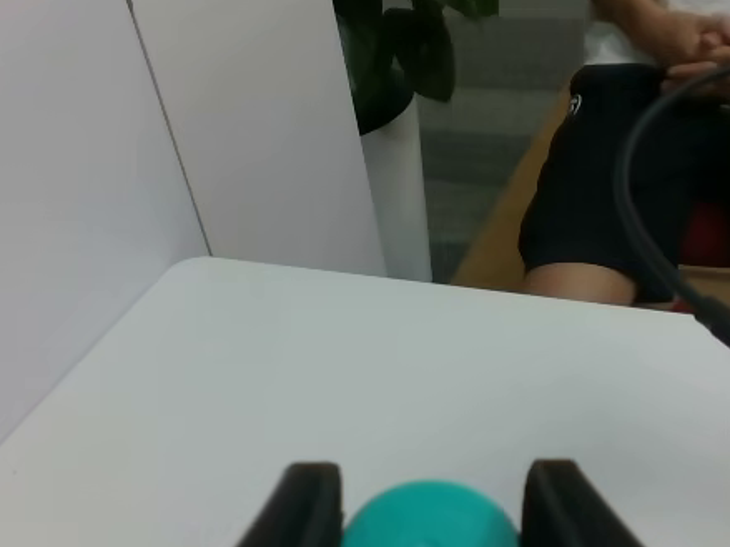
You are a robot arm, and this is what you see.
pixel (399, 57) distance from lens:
149 cm.
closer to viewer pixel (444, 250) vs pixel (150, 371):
Pixel (150, 371).
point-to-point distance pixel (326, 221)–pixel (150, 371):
43 cm.
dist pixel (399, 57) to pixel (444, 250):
55 cm.
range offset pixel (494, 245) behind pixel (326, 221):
63 cm.
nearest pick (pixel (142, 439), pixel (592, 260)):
Pixel (142, 439).
